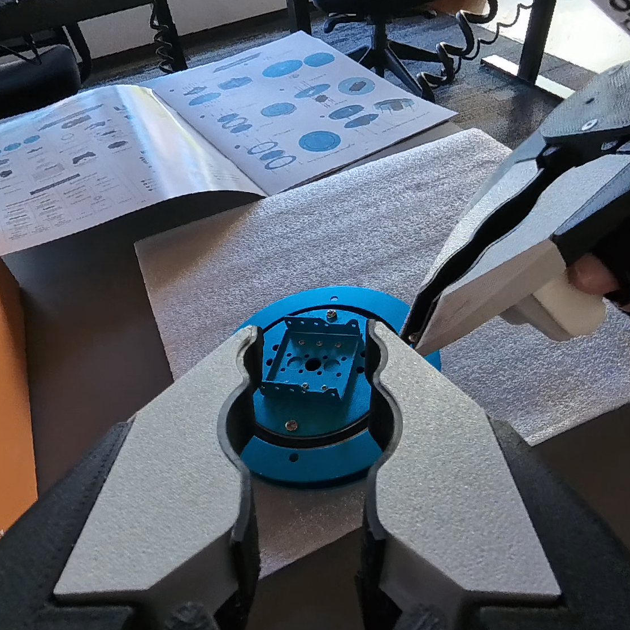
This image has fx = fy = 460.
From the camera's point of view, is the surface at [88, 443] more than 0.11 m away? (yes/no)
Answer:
yes
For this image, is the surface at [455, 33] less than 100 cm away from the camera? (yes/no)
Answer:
no
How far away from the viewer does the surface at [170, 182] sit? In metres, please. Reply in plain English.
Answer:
The surface at [170, 182] has a depth from the camera of 0.365 m.
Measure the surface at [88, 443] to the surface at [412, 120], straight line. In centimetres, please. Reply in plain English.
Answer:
From the surface at [88, 443] to the surface at [412, 120] it is 39.8 cm.
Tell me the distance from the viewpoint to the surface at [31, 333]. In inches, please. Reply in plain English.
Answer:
The distance from the camera to the surface at [31, 333] is 12.1 in.
